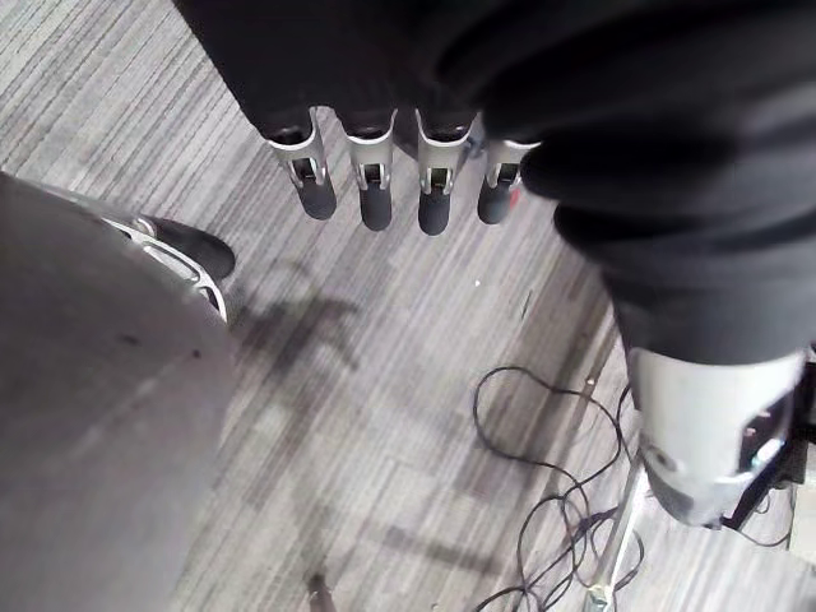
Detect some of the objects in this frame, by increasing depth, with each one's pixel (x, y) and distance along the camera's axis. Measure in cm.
- metal bar: [615, 547], 63.8 cm
- black cable: [579, 522], 77.9 cm

